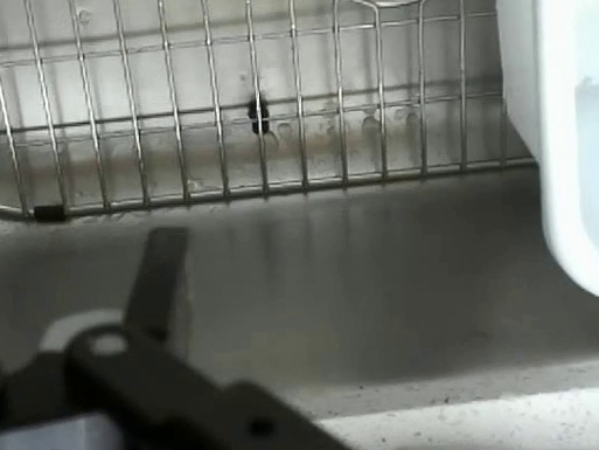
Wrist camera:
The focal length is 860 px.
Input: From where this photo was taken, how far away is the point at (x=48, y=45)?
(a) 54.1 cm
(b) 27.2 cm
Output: a
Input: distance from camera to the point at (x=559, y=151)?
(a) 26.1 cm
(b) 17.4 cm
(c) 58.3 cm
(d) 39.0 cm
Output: d
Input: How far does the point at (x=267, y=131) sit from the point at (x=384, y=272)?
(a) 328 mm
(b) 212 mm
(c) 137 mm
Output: c
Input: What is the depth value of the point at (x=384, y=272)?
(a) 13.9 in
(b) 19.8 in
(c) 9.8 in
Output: b
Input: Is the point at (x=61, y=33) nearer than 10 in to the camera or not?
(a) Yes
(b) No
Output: b
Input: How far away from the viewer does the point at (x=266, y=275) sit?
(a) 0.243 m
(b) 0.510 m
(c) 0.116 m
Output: b
